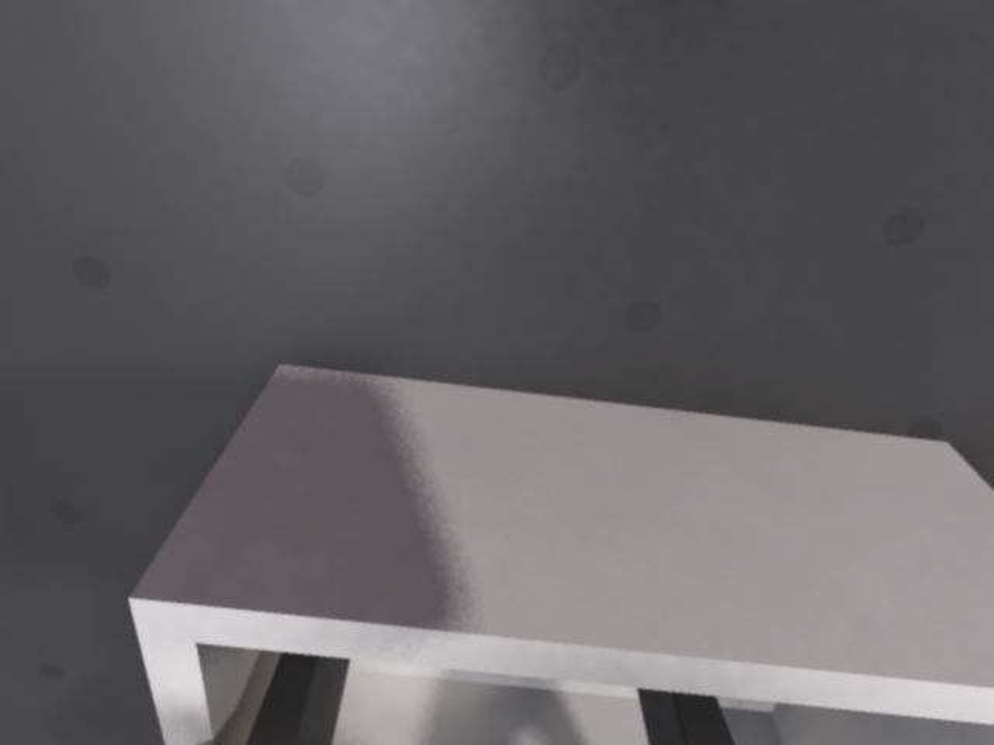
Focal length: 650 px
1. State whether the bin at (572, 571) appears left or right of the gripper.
Going by the photo, right.
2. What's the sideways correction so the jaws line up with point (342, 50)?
2.4 centimeters to the left, approximately.
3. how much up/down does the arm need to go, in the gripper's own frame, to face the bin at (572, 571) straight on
Shift 2.7 centimeters up to line up.
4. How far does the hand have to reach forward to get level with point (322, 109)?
3.5 centimeters.
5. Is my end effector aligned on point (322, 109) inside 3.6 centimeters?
nope
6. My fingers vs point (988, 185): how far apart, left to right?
8.7 centimeters to the right or so.
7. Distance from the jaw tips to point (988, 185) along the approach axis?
3.1 centimeters more.
